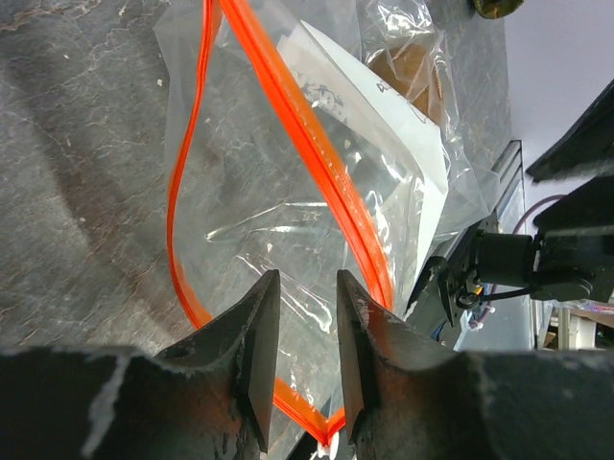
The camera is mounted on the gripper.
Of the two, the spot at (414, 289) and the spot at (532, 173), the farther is the spot at (414, 289).
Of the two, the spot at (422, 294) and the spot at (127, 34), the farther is the spot at (422, 294).
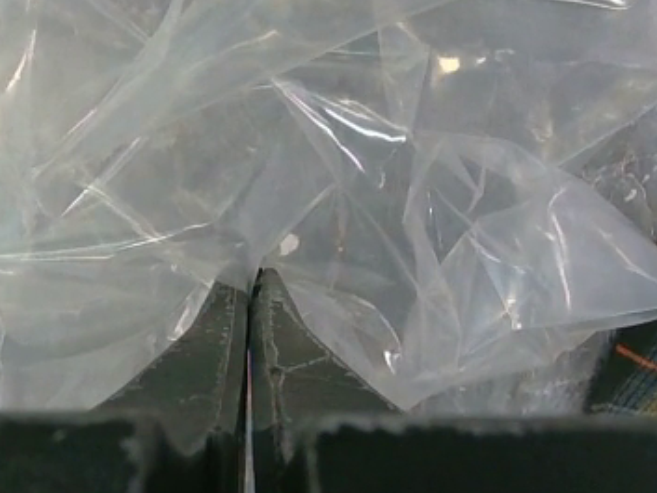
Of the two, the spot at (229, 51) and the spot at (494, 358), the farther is the spot at (494, 358).
